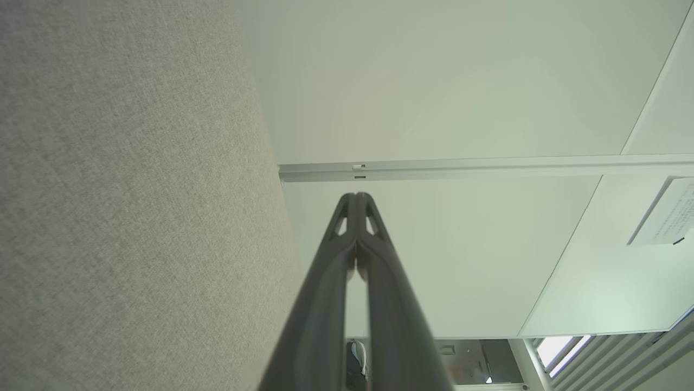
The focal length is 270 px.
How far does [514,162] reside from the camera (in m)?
0.64

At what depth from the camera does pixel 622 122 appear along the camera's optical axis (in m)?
0.55

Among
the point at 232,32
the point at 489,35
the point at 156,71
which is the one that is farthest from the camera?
the point at 489,35

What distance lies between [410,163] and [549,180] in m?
0.36

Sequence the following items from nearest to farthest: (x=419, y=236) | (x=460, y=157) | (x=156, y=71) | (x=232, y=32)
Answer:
1. (x=156, y=71)
2. (x=232, y=32)
3. (x=460, y=157)
4. (x=419, y=236)

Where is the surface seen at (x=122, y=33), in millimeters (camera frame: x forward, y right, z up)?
(148, -134, 92)

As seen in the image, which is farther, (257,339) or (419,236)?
(419,236)

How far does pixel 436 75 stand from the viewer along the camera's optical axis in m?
0.54

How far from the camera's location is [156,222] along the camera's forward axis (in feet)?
0.57

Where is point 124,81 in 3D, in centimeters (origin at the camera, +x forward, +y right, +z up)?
(15.0, -13.2, 6.3)

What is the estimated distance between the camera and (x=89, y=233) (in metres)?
0.13

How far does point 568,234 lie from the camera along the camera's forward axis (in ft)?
2.46

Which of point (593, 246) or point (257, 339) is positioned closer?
point (257, 339)

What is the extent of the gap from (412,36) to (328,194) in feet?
1.41

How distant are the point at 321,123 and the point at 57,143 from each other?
0.53 m

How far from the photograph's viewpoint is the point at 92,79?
13.1 centimetres

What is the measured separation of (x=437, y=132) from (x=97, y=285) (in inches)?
24.13

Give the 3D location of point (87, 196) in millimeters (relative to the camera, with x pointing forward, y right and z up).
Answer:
(128, -133, -4)

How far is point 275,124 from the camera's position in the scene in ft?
2.08

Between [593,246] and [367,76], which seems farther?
[593,246]

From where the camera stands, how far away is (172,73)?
0.623 feet

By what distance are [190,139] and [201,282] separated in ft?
0.38

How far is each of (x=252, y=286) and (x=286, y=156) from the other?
0.43 m
